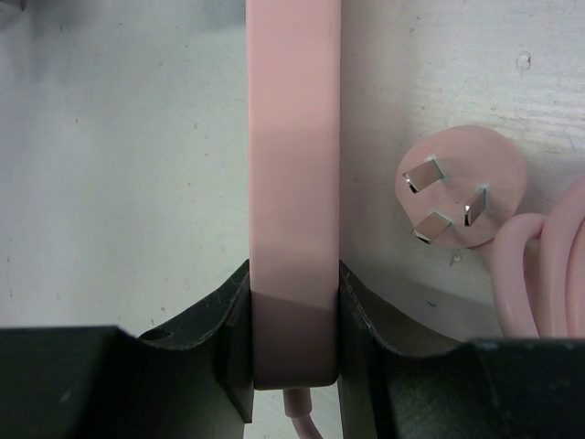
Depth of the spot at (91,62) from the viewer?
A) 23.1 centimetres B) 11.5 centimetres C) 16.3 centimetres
A) 23.1 centimetres

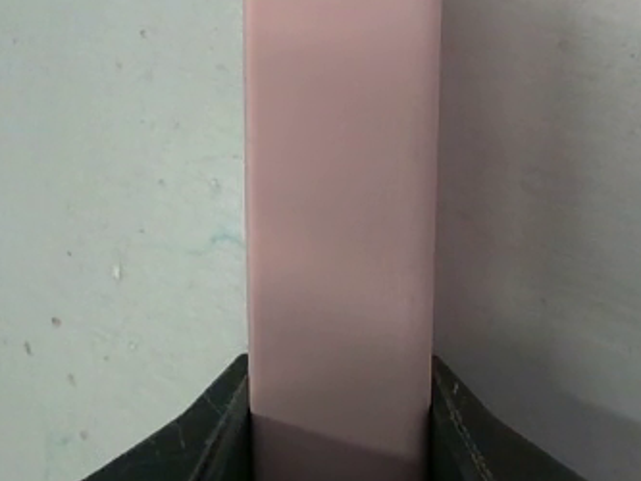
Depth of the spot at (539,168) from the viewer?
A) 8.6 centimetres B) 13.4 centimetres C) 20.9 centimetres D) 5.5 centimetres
B) 13.4 centimetres

